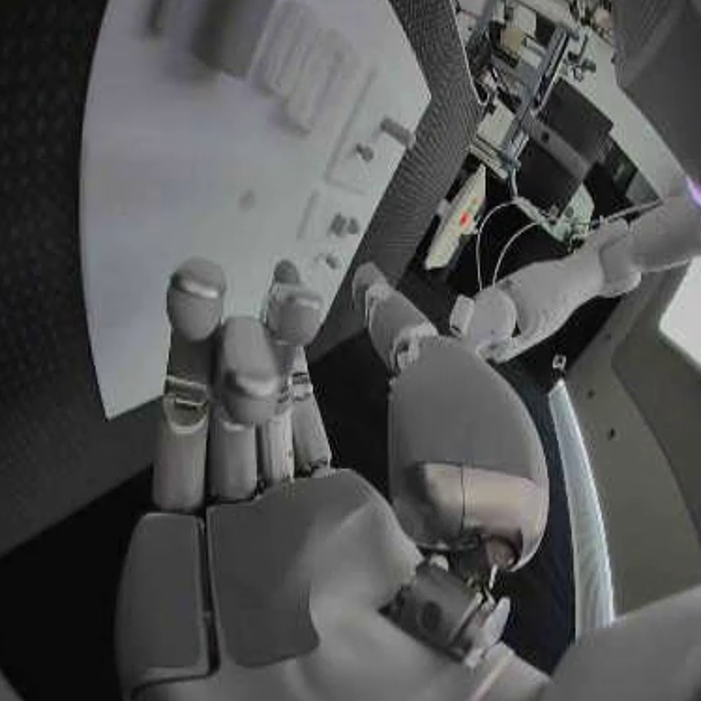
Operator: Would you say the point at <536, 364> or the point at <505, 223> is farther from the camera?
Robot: point at <536, 364>
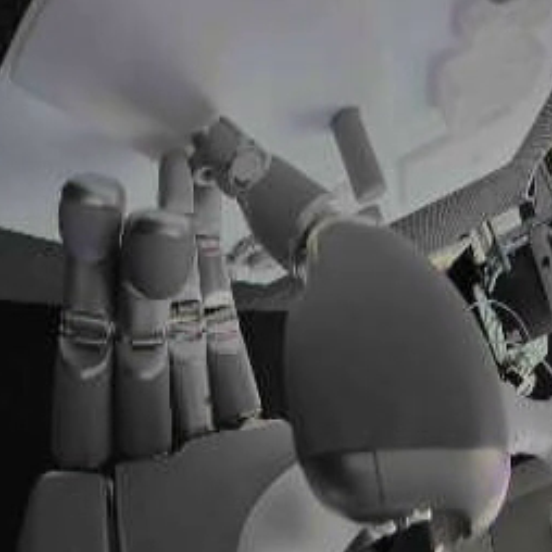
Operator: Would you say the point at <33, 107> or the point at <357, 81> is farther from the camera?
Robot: point at <357, 81>
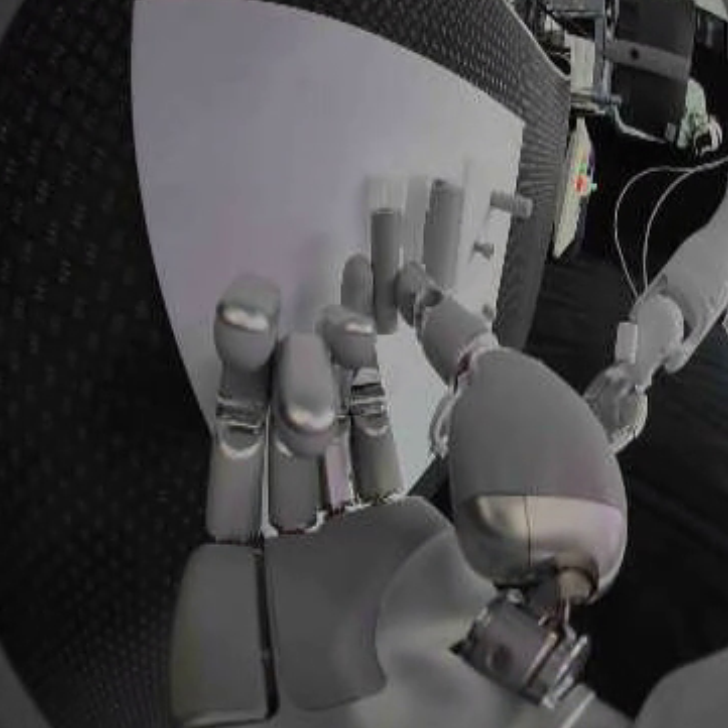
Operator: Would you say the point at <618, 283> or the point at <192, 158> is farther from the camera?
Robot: point at <618, 283>
